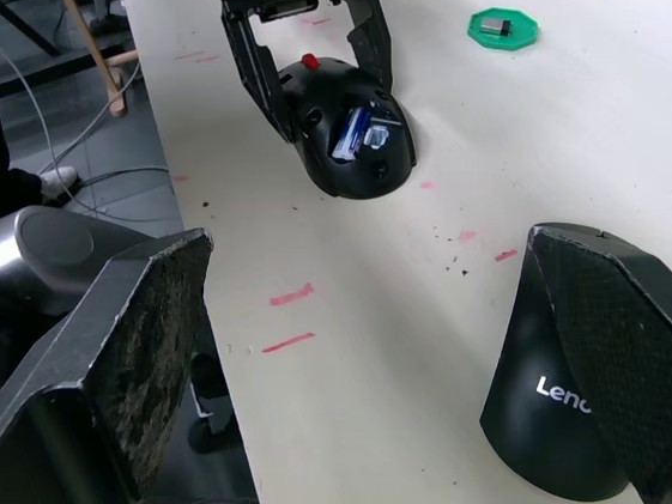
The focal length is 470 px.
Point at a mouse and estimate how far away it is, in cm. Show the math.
Pixel: (351, 132)
Opposite edges: (296, 148), (395, 101)
Size in pixels = sqrt((395 - 296)**2 + (148 - 101)**2) = 110 px
Actual size ~ 5.9 cm
Distance from the camera = focal length * actual size / size in pixels = 470 * 5.9 / 110 = 25.2 cm
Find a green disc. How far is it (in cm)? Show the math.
Pixel: (524, 30)
Opposite edges: (470, 24), (537, 34)
Size in pixels = sqrt((537 - 470)**2 + (34 - 24)**2) = 68 px
Actual size ~ 4.5 cm
Distance from the camera = focal length * actual size / size in pixels = 470 * 4.5 / 68 = 31.1 cm
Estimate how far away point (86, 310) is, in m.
0.064
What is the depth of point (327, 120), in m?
0.240
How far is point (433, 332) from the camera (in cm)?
19.4
